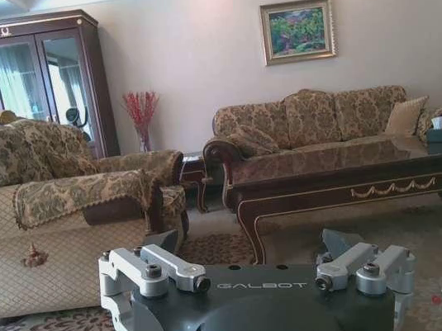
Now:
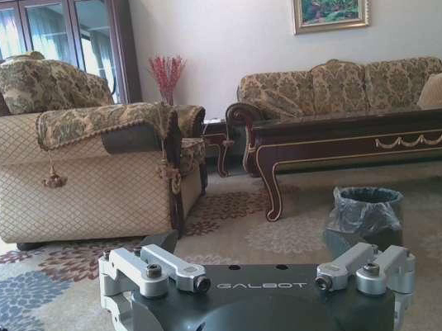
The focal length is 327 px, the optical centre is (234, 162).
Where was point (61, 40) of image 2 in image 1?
[29, 79]
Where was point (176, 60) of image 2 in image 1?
[150, 95]
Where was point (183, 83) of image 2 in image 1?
[158, 117]
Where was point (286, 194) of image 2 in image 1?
[267, 236]
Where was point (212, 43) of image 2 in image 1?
[185, 76]
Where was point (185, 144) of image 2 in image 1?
[166, 202]
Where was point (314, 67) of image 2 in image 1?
[286, 97]
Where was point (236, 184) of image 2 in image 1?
[217, 223]
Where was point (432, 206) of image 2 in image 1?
[406, 248]
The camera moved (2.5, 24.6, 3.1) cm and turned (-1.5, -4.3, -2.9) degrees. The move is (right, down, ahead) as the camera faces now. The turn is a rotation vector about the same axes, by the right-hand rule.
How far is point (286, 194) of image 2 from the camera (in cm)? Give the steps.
Same point in image 1: (267, 236)
Lens distortion: small
With the camera's turn undone = (267, 236) rotated by (1.5, 4.3, 2.9) degrees = (288, 230)
Shift in y = 230 - 194 = 36 px
Pixels from centre = 230 - 162 = 68 px
Depth = (focal length * move down - pixels from centre * move ahead) / shift = (327 * 24.6 - 68 * 3.1) / 36 = (8044.2 - 210.8) / 36 = 7833.4 / 36 = 217.6 cm
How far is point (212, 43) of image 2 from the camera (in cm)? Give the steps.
Same point in image 1: (185, 76)
Lens distortion: small
With the camera's turn undone = (185, 76) rotated by (1.5, 4.3, 2.9) degrees = (214, 66)
Shift in y = 66 - 43 = 23 px
Pixels from centre = 66 - 162 = -96 px
Depth = (focal length * move down - pixels from centre * move ahead) / shift = (327 * 24.6 - (-96) * 3.1) / 23 = (8044.2 - (-297.6)) / 23 = 8341.8 / 23 = 362.7 cm
